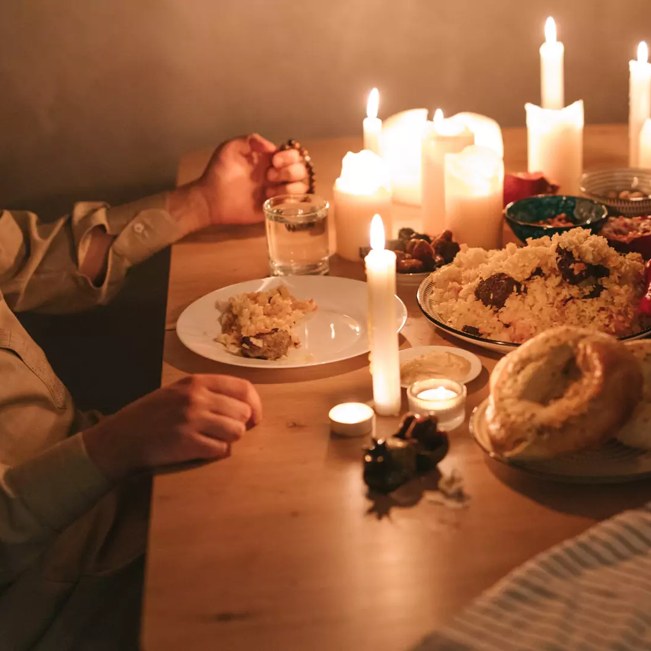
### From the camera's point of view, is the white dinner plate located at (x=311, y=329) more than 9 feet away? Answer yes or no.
no

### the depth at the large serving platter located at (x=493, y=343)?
roughly 5.4 feet

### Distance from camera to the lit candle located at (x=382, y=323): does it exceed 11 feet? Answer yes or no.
no

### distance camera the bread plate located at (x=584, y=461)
roughly 4.8 feet

